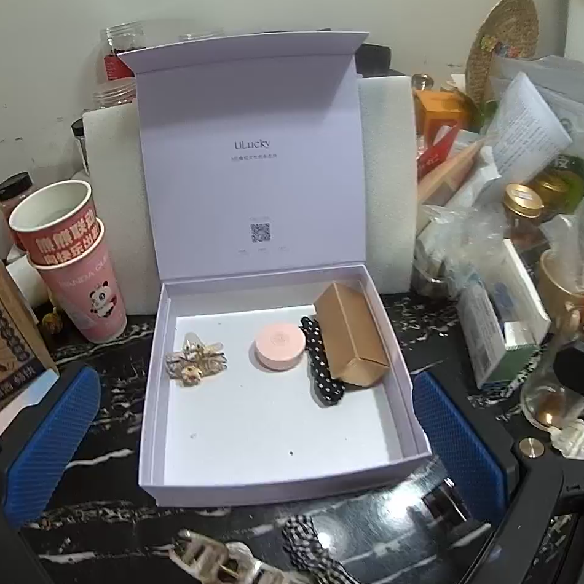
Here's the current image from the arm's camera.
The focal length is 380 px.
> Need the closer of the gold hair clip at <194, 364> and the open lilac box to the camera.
The closer one is the open lilac box.
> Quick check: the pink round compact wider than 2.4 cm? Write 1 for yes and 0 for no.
1
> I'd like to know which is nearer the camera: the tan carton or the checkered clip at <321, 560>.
The checkered clip is closer.
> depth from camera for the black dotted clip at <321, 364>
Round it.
The depth is 35 cm.
